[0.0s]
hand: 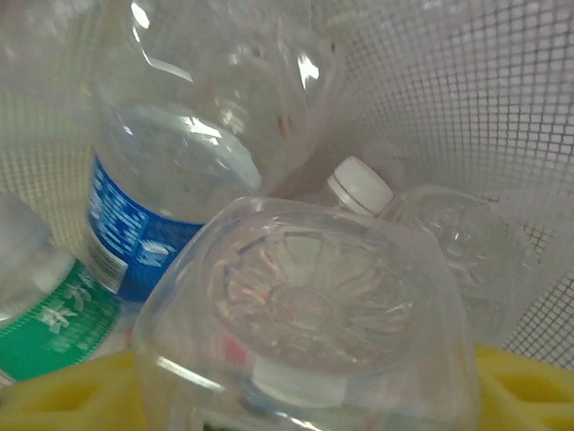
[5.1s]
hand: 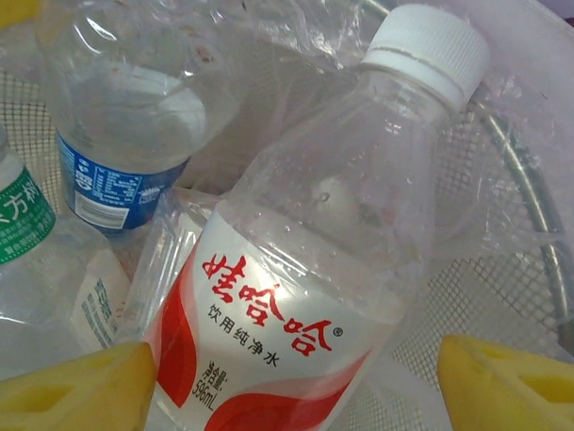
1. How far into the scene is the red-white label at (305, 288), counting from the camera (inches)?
3.5
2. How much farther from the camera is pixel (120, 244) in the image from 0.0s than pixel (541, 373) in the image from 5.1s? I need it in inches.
2.7
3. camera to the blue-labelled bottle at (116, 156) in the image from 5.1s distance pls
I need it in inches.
5.5
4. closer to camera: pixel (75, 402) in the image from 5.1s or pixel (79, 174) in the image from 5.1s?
pixel (75, 402) in the image from 5.1s
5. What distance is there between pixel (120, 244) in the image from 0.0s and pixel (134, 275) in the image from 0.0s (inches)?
0.7
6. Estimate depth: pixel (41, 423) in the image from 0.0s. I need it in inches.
2.3
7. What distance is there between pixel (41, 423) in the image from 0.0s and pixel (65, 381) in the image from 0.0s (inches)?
0.5
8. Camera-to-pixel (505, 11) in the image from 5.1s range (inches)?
13.7
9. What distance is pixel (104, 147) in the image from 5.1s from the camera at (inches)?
5.4
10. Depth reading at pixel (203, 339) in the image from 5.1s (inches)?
3.7
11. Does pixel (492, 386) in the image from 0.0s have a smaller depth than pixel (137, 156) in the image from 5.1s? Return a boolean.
true
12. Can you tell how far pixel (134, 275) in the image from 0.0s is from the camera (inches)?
5.9
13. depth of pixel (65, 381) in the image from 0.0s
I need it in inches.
2.8
